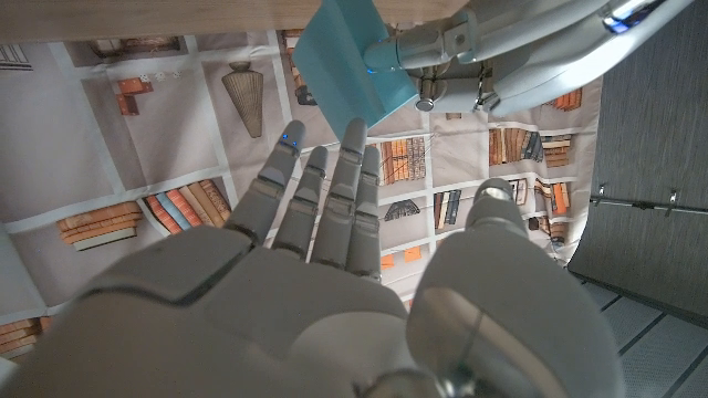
Relative to the sticky note at (350,62), pixel (96,117) is further back by 11 inches.
Given pixel (91,43) and pixel (282,242), the farther one from the lens is pixel (91,43).
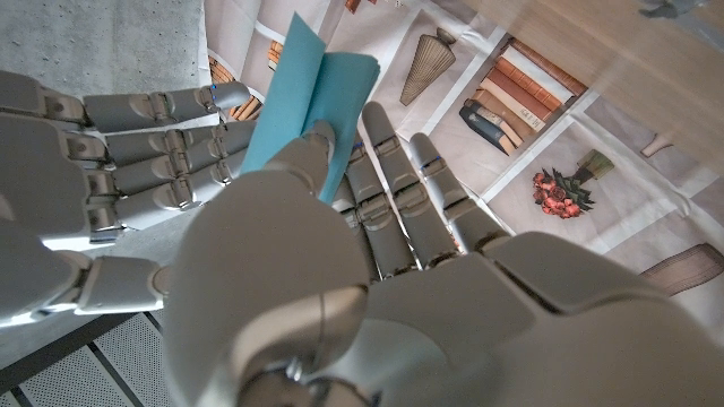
Relative to pixel (205,163), pixel (600,149) is further back by 10 inches.
Given pixel (524,172) and pixel (123,147), the farther one from the lens is pixel (524,172).
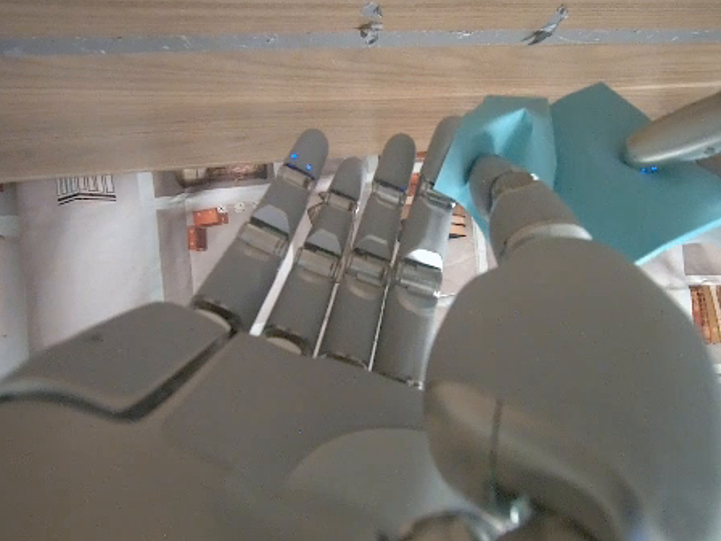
Relative to the teal sheet at (573,160), pixel (482,23) is further back by 7 inches.
Given pixel (333,2) and pixel (15,189), the farther one from the lens is pixel (15,189).
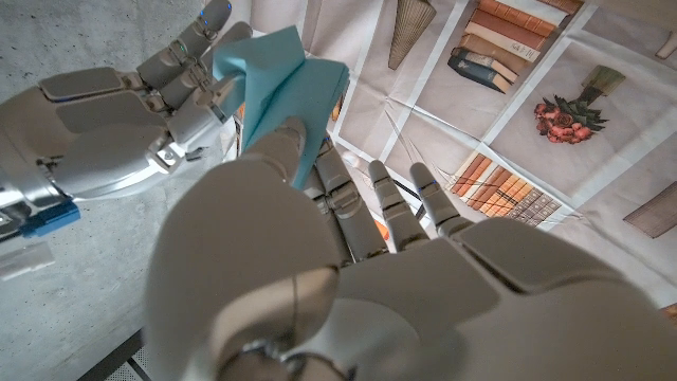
Relative to pixel (586,206), pixel (293,15) is further back by 6 inches.
Given pixel (518,175) and the note at (284,90), the farther one from the lens is pixel (518,175).
